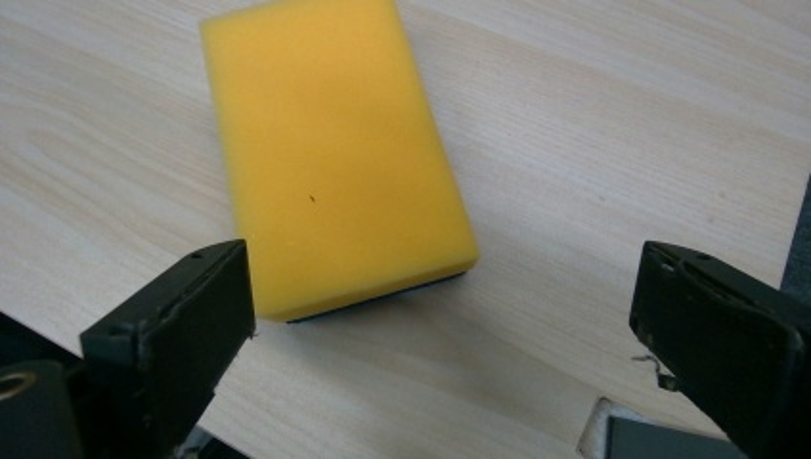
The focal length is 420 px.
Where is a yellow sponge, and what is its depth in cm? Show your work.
Pixel: (352, 224)
Opposite edges: (229, 176), (432, 118)
Size in pixels = sqrt((432 - 229)^2 + (176 - 118)^2) = 211 px
Real size ≈ 6.9 cm
Distance = focal length * real size / size in pixels = 420 * 6.9 / 211 = 13.7 cm
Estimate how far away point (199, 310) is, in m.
0.071
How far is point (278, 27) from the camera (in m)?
0.149
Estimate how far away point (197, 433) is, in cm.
14.3
